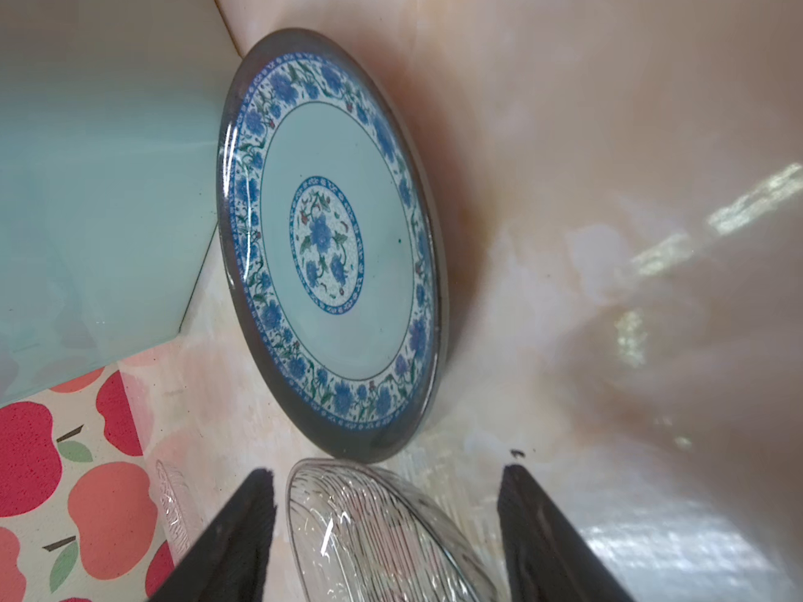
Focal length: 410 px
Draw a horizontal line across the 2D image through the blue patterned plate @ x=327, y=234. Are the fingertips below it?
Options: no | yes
yes
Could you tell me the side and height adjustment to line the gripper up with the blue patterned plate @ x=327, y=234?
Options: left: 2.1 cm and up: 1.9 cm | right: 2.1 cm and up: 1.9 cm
left: 2.1 cm and up: 1.9 cm
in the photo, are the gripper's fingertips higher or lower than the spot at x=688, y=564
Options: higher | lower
higher
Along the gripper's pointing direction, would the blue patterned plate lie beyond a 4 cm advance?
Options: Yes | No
Yes
